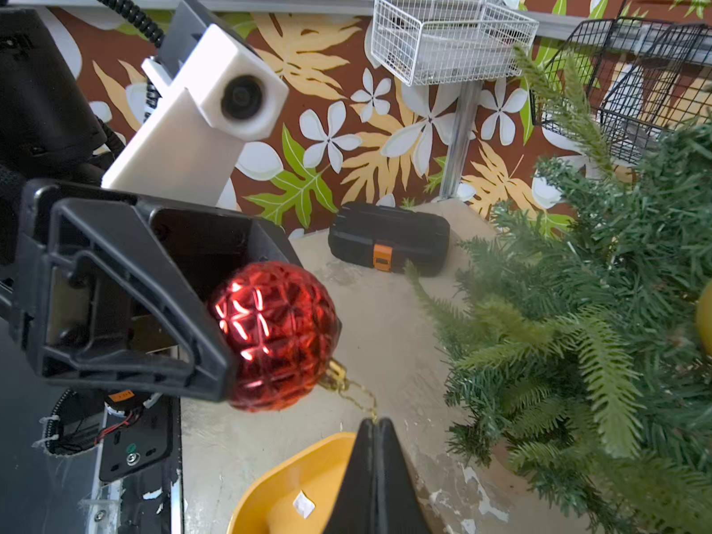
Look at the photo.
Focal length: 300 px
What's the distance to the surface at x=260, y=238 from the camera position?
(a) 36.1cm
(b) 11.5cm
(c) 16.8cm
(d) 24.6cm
c
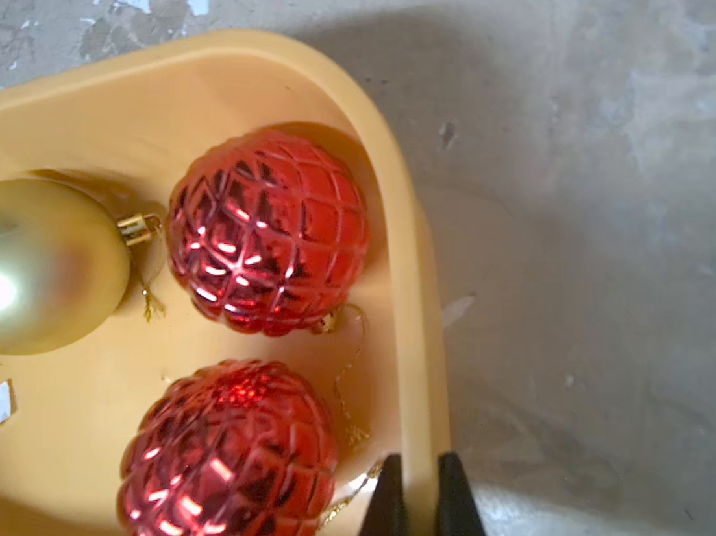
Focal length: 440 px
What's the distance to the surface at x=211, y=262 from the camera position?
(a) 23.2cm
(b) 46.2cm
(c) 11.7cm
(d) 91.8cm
c
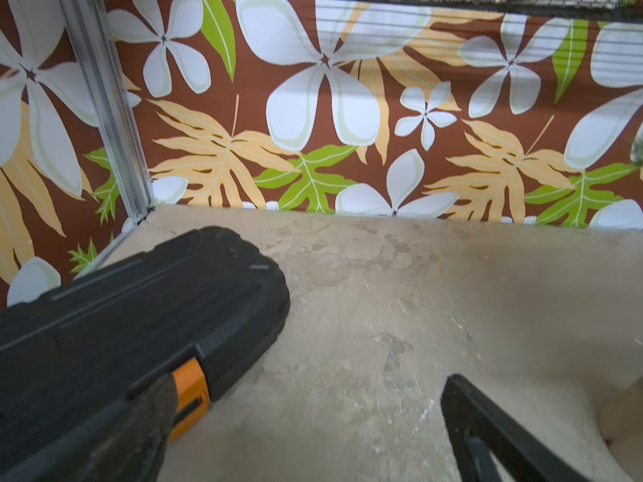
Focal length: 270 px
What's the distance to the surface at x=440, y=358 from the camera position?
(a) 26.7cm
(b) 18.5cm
a
